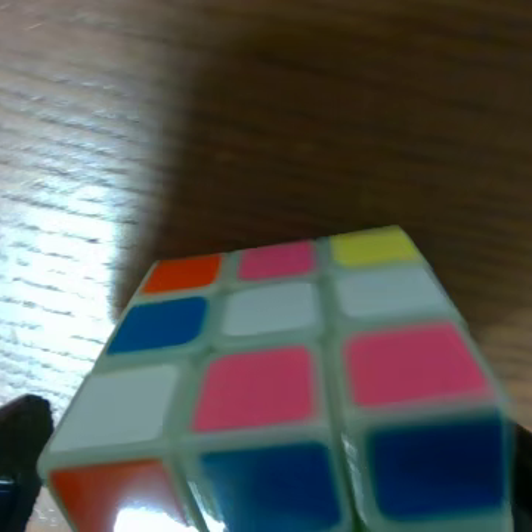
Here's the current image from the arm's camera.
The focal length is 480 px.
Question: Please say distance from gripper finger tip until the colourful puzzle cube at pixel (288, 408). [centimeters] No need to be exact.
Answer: 4

